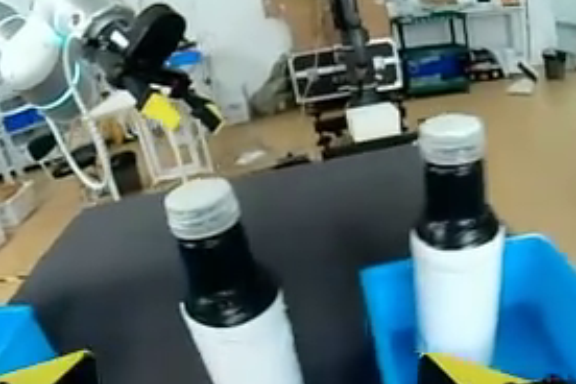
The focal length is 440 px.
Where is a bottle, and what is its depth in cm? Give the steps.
Position in the image: (232, 307)
Endpoints: (190, 330), (280, 290)
Size in the image = sqrt((280 - 190)^2 + (330 - 290)^2) = 98 px
Actual size: about 6.0 cm
Depth = focal length * actual size / size in the image = 440 * 6.0 / 98 = 26.9 cm
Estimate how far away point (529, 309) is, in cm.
34.7
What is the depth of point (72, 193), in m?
3.317
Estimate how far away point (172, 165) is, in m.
3.260
